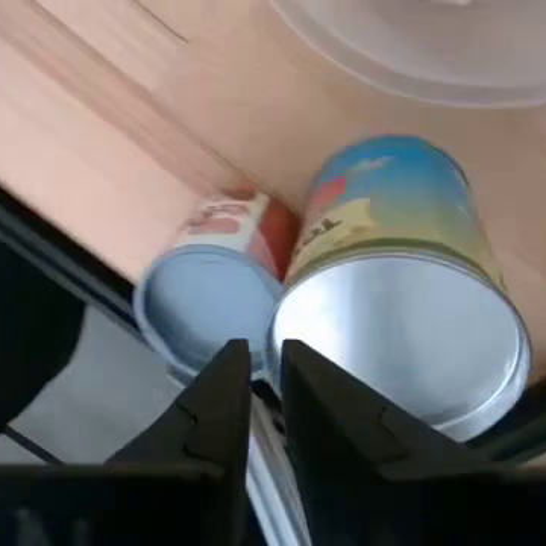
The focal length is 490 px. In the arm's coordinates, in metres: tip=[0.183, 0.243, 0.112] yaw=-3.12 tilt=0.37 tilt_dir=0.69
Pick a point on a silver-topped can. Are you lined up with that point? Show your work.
Silver-topped can: pixel (395, 304)
Where the gripper would land: (286, 306)
Offset right in the picture ≈ 0.025 m
Offset up in the picture ≈ 0.004 m
Picture right, in the arm's axes = (cos(yaw), sin(yaw)) = (cos(-3.12), sin(-3.12)) = (-1.000, -0.022)
Picture up, in the arm's axes = (-sin(yaw), cos(yaw)) = (0.022, -1.000)
Move = offset right × picture right + offset up × picture up = 0.025 × (-1.000, -0.022) + 0.004 × (0.022, -1.000) = (-0.025, -0.005) m
Target = tip + move = (0.183, 0.243) + (-0.025, -0.005) = (0.158, 0.238) m
Distance to move = √((-0.025)² + (-0.005)²) = 0.025 m
Lined up (within 0.02 m)? 0.025 ≥ 0.02, so no
